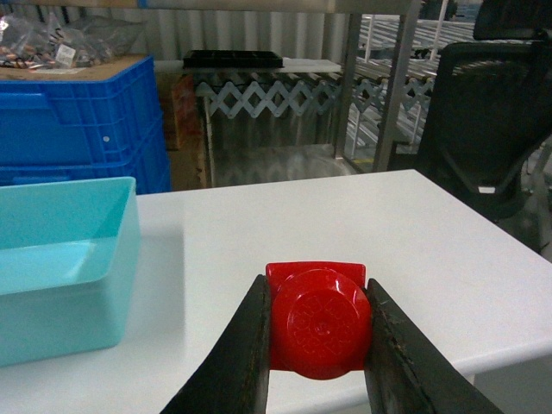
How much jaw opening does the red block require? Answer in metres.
0.025
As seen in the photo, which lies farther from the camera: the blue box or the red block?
blue box
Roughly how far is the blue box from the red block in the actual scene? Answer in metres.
0.536
